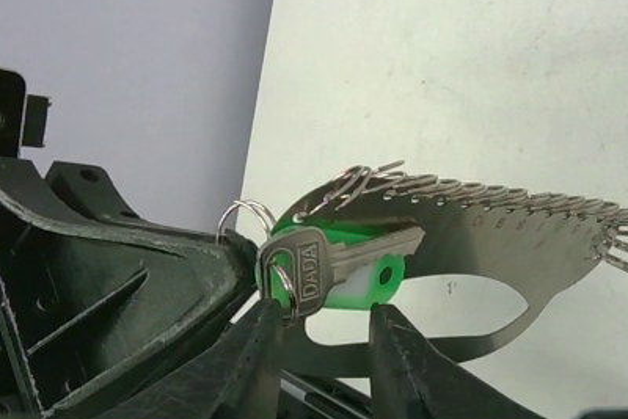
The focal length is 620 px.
Measured left/right from the fingertips, the key sits 0.2 cm to the left.
The approach depth from the fingertips to the key is about 1.5 cm.
